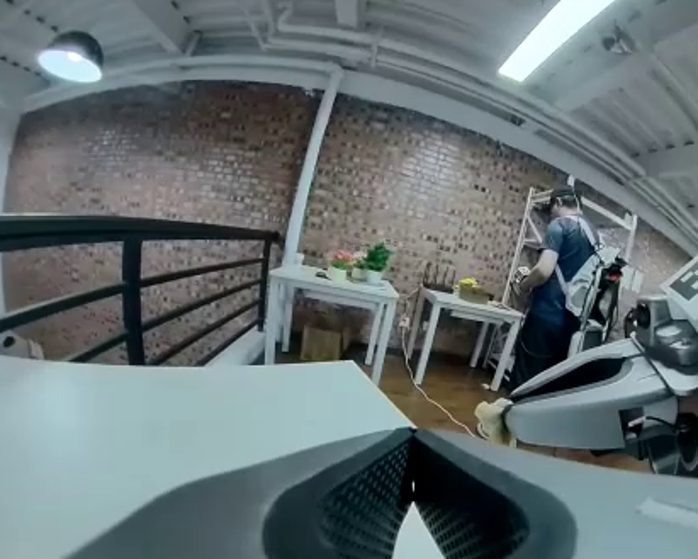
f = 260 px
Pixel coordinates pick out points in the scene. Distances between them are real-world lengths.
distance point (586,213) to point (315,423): 280 cm
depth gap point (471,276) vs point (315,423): 204 cm
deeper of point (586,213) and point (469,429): point (586,213)
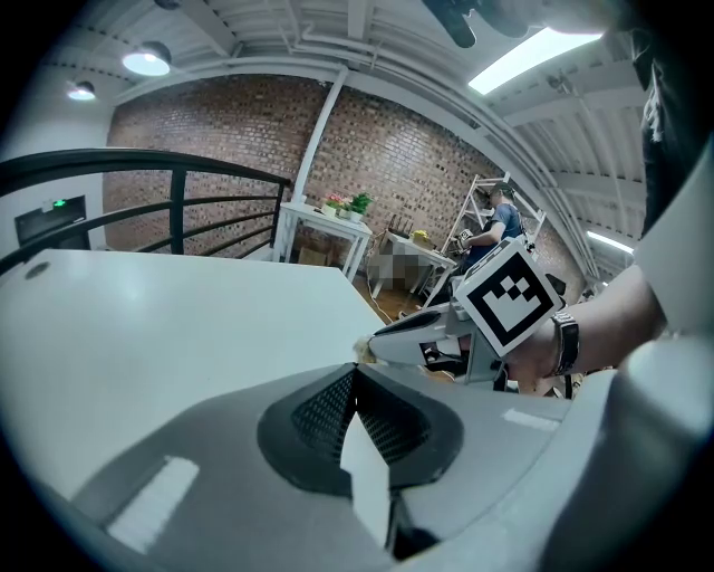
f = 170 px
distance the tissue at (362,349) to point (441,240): 258 cm
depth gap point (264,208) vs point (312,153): 38 cm
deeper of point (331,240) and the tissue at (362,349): point (331,240)
